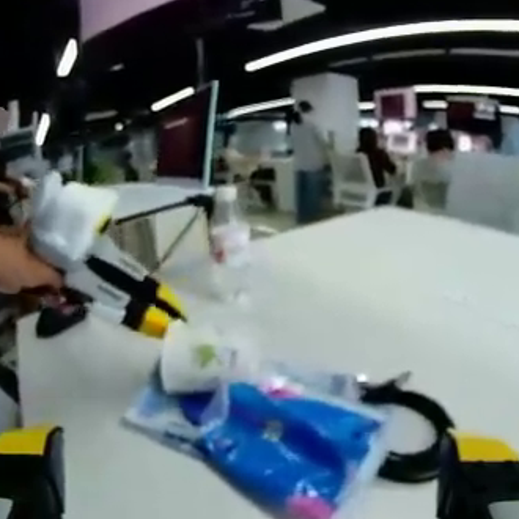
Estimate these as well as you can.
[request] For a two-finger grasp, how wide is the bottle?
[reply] It's about 5.7 centimetres across.
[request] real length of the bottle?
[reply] 17.9 centimetres, roughly.
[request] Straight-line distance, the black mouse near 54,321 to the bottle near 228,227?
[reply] Close to 32.0 centimetres.
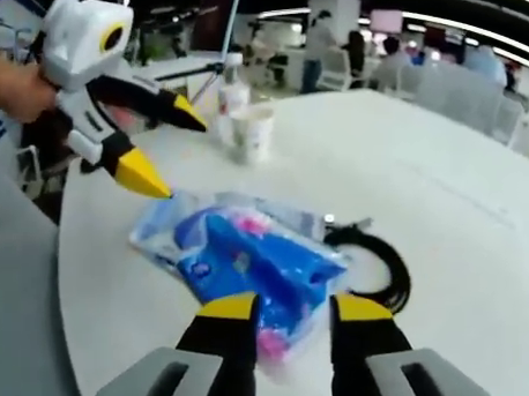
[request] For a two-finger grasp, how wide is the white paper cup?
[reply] It's about 6.0 centimetres across.
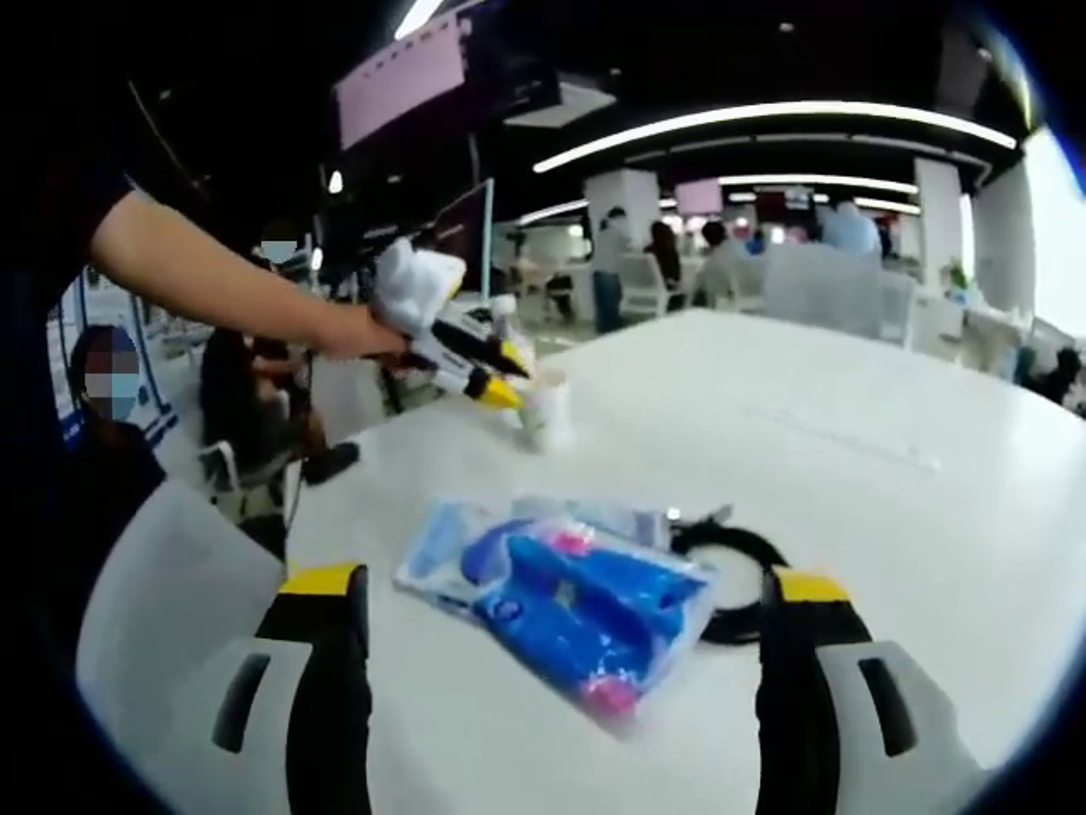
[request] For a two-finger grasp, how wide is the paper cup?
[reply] It's about 5.7 centimetres across.
